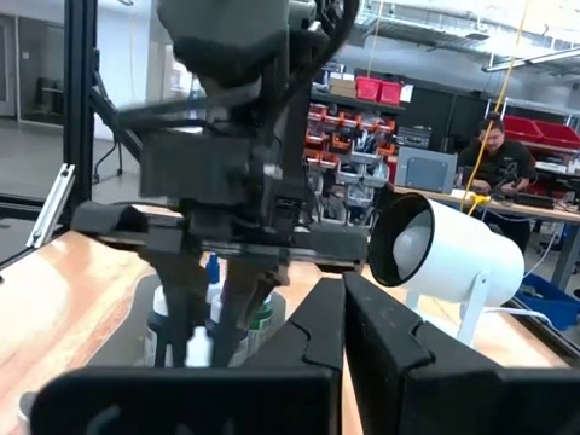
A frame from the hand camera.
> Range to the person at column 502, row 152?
9.4 feet.
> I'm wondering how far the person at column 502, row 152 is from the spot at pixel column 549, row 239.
3.9 feet.
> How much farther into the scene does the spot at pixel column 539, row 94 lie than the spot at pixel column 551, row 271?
5.5 feet.
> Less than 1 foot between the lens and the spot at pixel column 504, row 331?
No.
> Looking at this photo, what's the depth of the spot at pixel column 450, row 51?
15.1 feet.
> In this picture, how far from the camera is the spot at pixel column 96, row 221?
0.8 feet.
